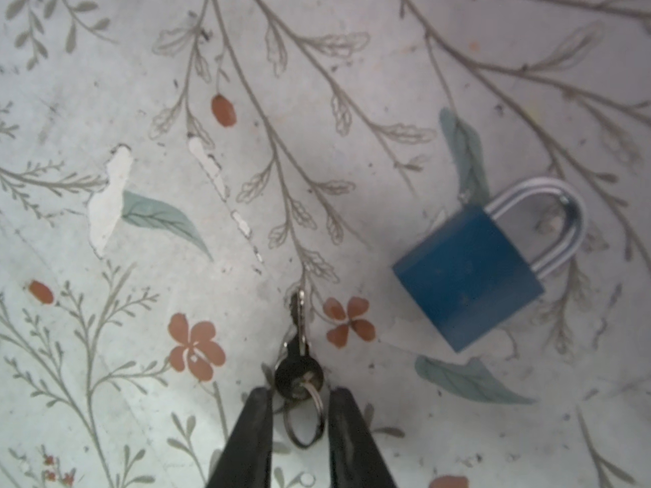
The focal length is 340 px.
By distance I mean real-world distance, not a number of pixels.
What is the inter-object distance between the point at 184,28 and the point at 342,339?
0.09 m

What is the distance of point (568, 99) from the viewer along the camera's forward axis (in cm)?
8.0

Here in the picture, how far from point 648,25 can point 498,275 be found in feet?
0.20

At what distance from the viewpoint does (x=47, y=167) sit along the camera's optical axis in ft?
0.30

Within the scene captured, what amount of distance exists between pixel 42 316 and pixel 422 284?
0.371ft

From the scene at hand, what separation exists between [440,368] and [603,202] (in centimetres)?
5.5

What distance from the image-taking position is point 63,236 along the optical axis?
9.5 cm

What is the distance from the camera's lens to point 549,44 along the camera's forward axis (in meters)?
0.08

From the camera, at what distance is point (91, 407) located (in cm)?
10.7

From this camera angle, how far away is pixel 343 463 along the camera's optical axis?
7.3 centimetres

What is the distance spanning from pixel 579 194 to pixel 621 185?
0.01 metres

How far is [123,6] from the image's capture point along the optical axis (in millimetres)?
80

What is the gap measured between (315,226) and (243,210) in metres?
0.02

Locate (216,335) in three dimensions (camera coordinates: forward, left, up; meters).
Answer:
(0.099, 0.032, -0.025)

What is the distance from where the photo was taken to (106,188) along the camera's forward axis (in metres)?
0.09

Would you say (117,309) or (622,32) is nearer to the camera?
(622,32)

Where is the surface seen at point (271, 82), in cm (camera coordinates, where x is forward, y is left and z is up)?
(8.2, 1.4, 3.9)

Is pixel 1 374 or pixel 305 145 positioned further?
pixel 1 374

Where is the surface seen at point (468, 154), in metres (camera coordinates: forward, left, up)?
(0.084, -0.035, 0.021)

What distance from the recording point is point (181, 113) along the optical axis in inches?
3.35
